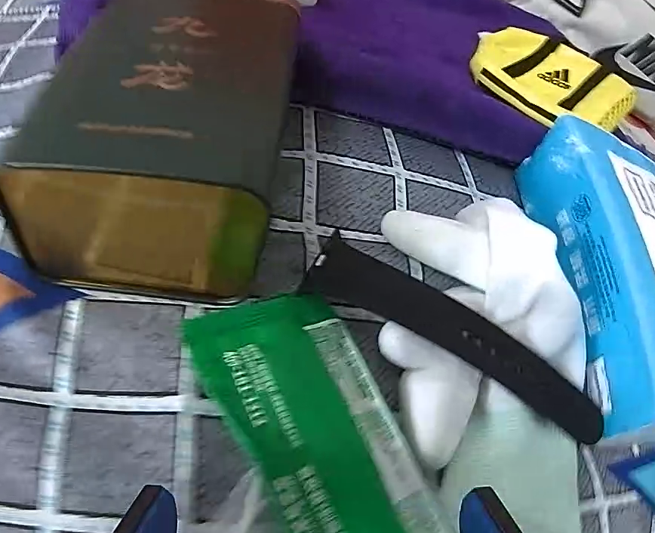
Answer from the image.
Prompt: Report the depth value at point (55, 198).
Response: About 109 millimeters.

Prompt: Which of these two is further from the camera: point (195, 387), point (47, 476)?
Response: Point (195, 387).

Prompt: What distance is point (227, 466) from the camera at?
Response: About 129 millimeters.

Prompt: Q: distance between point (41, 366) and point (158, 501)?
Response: About 71 millimeters.

